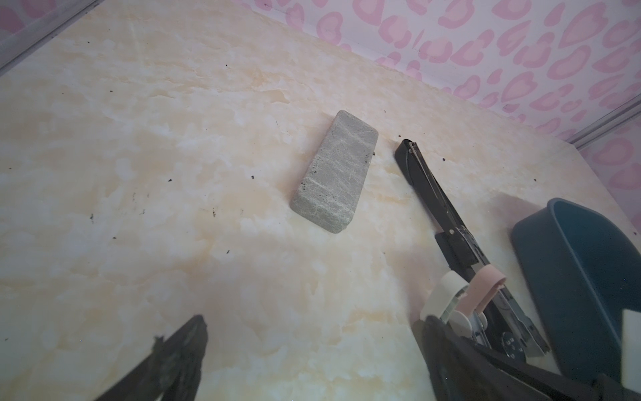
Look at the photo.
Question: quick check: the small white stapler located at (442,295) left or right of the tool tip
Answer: Right

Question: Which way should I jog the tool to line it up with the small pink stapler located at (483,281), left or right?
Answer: Right

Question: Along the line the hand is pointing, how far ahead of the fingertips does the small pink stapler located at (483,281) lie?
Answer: 9.4 cm

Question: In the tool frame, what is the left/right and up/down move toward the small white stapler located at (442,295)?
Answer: 11.7 cm to the right / 7.1 cm down

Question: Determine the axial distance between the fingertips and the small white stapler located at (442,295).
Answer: 7.9 cm

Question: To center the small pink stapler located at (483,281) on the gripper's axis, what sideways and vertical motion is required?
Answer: 16.4 cm to the right / 7.1 cm down

